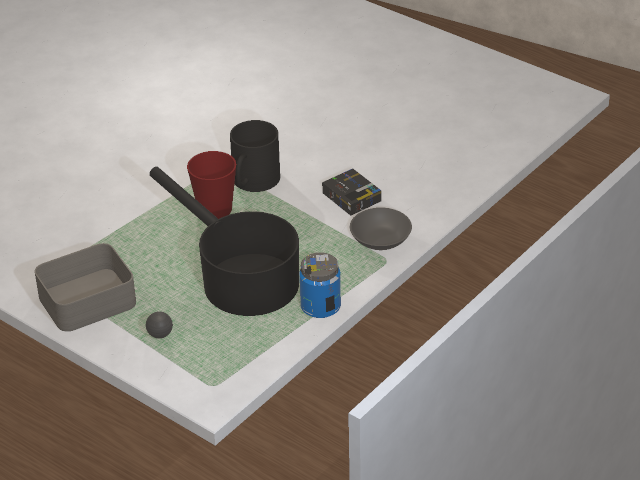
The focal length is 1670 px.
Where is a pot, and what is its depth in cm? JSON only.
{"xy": [243, 253], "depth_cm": 295.6}
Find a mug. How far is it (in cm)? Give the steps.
Position in the image: (255, 155)
Edges: (253, 120), (256, 191)
Span in pixels = sqrt((256 - 253)^2 + (191 - 120)^2) = 71 px
Actual span: about 13.4 cm
Depth = focal length * actual span / span in pixels = 1670 * 13.4 / 71 = 315.2 cm
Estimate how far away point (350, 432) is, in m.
2.361
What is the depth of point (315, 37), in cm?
352.4
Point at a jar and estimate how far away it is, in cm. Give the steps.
Position in the image: (320, 285)
Edges: (318, 252), (321, 317)
Span in pixels = sqrt((321 - 318)^2 + (317 - 252)^2) = 65 px
Actual span: about 11.0 cm
Depth = focal length * actual span / span in pixels = 1670 * 11.0 / 65 = 282.6 cm
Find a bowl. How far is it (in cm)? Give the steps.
Position in the image: (380, 228)
Edges: (350, 228), (411, 228)
Span in pixels = 411 - 350 = 61 px
Actual span: about 10.9 cm
Depth = focal length * actual span / span in pixels = 1670 * 10.9 / 61 = 298.4 cm
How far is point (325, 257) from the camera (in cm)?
280.1
